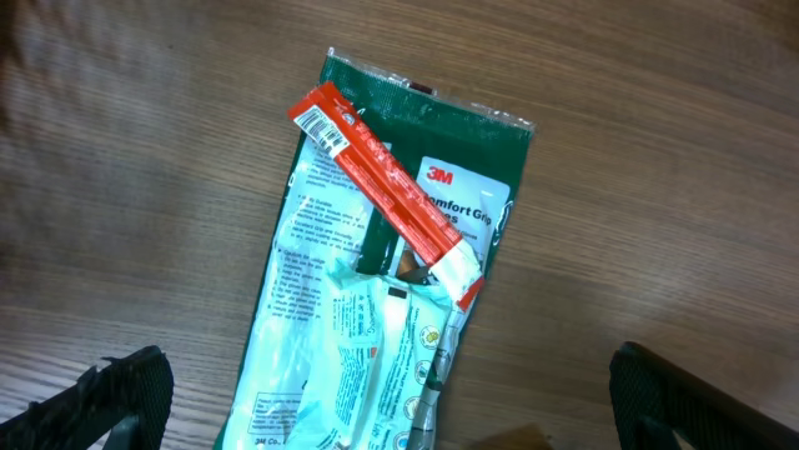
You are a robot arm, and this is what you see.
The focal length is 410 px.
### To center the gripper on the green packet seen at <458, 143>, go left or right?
Right.

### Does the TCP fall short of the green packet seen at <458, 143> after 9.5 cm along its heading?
Yes.

